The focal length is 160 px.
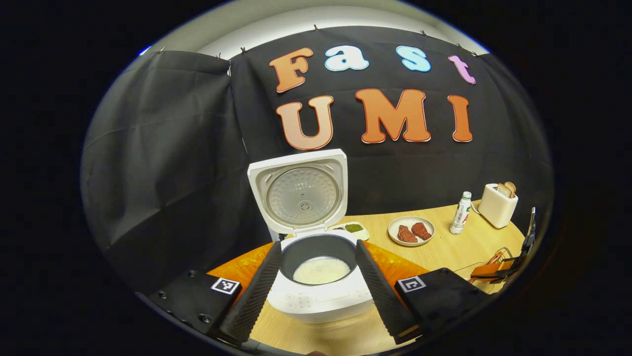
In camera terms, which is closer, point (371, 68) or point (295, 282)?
point (295, 282)

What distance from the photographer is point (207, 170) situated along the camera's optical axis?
0.69 metres

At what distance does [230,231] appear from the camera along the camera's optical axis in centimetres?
79.0

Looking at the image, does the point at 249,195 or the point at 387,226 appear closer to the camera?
the point at 387,226

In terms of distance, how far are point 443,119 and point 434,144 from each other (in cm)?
16.1

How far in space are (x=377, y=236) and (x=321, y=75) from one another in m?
0.97

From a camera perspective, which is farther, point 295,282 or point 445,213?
point 445,213

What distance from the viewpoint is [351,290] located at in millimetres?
221

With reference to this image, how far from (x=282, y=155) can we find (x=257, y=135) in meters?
0.24

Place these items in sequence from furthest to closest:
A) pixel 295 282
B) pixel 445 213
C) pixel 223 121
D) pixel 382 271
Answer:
pixel 223 121, pixel 445 213, pixel 295 282, pixel 382 271

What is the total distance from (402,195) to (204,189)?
1039mm

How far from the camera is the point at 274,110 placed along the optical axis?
35.33 inches

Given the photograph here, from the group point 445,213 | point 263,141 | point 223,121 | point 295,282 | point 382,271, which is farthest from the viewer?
point 263,141

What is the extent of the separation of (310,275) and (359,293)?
0.21m

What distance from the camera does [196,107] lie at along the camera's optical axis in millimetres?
591

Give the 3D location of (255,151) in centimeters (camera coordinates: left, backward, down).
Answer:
(42.9, -103.7, -23.4)

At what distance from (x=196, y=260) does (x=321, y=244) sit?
25.02 inches

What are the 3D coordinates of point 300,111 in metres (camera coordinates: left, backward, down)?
(0.090, -0.832, -0.455)

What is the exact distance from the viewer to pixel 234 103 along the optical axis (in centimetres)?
92.2

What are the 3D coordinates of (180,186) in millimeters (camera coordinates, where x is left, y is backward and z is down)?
(608, -516, 29)

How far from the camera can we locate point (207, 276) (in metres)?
0.06

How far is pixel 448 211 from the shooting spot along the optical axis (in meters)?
0.59

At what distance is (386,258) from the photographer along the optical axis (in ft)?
0.34
